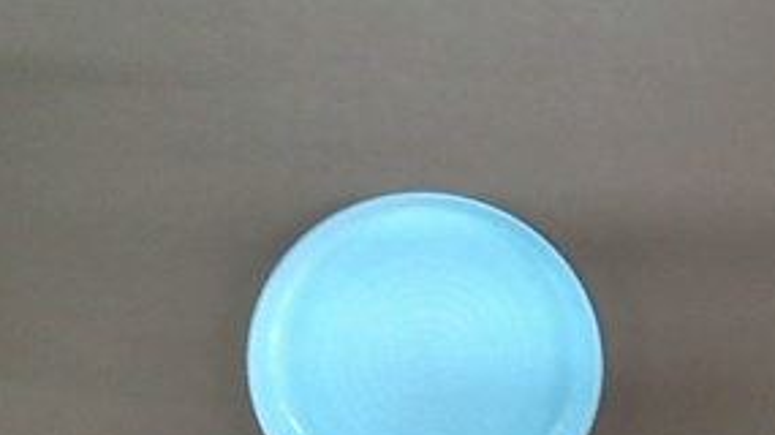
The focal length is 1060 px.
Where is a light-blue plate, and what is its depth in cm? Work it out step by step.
Pixel: (422, 352)
Endpoints: (248, 362), (602, 362)
Size in the image = 602 - 248 = 354 px
Real size ~ 18.7 cm
Depth = focal length * real size / size in the image = 1060 * 18.7 / 354 = 56.0 cm
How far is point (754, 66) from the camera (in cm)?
54.9
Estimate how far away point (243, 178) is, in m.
0.555
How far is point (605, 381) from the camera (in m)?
0.575
